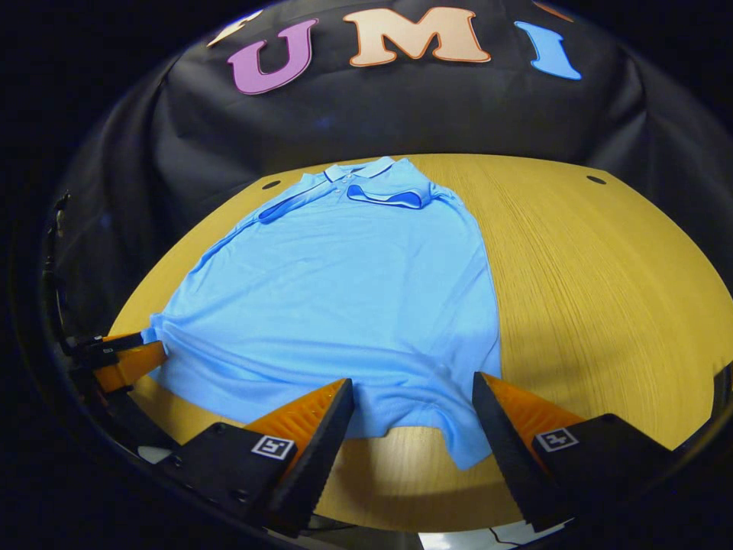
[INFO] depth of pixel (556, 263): 18.3 centimeters
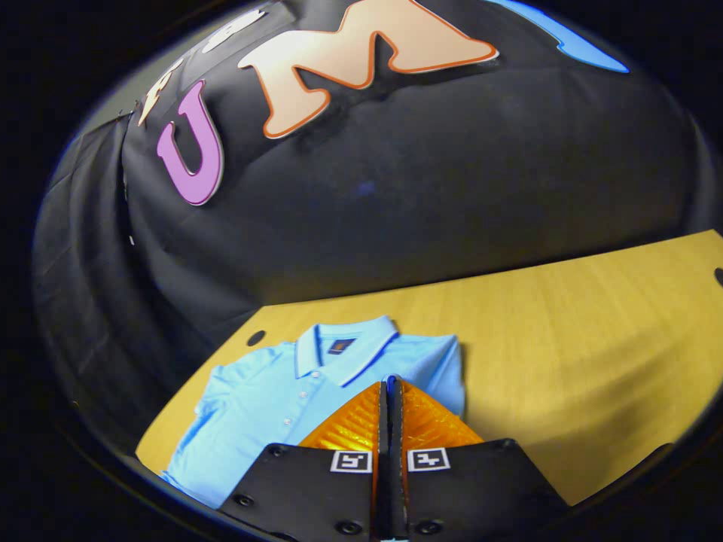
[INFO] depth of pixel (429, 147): 24.9 centimeters
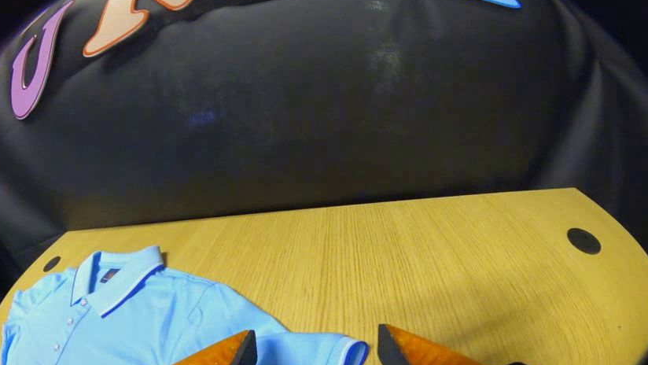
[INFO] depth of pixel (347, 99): 26.4 centimeters
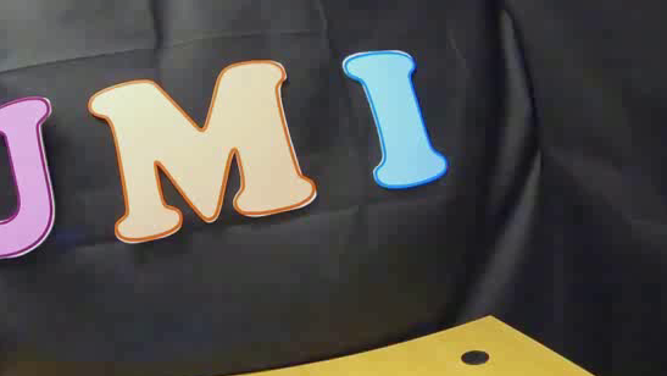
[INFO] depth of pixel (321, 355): 70.2 centimeters
